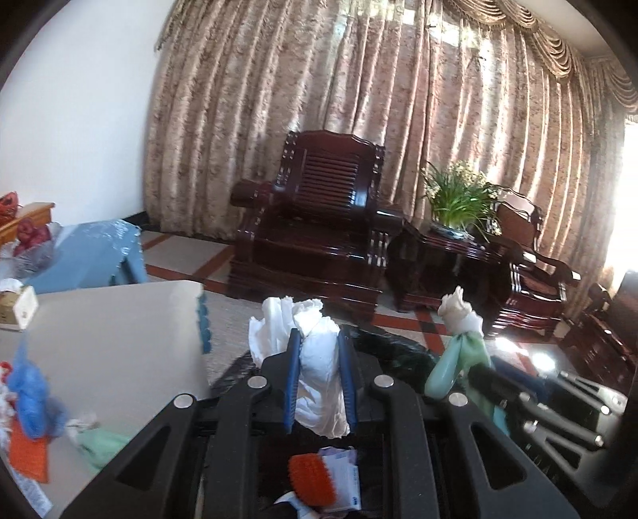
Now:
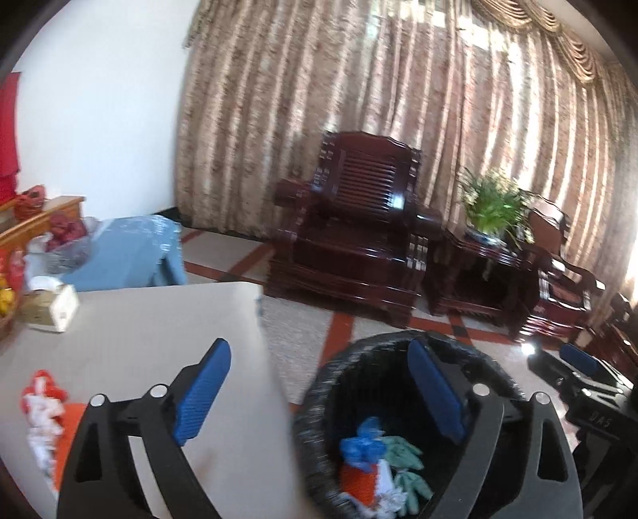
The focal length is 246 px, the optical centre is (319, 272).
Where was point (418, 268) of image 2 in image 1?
[378, 264]
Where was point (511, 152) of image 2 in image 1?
[480, 146]
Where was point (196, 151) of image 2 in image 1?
[164, 155]
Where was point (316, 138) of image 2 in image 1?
[280, 138]
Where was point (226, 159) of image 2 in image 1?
[192, 162]
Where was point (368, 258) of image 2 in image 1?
[328, 256]
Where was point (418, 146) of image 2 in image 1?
[382, 143]
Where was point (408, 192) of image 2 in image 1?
[371, 189]
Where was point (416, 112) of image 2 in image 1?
[382, 109]
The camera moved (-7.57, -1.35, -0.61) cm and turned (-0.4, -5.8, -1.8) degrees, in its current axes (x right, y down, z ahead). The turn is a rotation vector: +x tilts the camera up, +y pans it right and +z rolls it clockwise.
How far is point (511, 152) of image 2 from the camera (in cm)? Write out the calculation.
In image 1: (480, 146)
Lens distortion: too large to triangulate
Depth by eye ~ 134.2 cm
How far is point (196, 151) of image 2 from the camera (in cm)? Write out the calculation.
In image 1: (164, 155)
Lens distortion: too large to triangulate
Depth by eye ~ 180.6 cm
